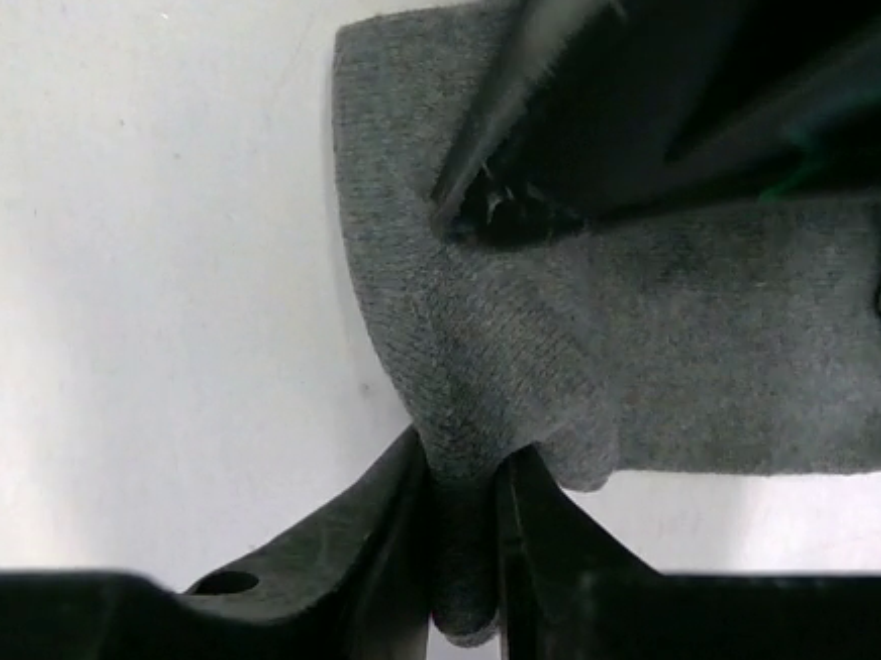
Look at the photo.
**What side-to-side motion aligns the claw with the grey knitted sock? Tell me briefly.**
6.2 centimetres right, roughly.

**Would the grey knitted sock remain out ahead of the end effector after it moves 3.1 centimetres forward?**
no

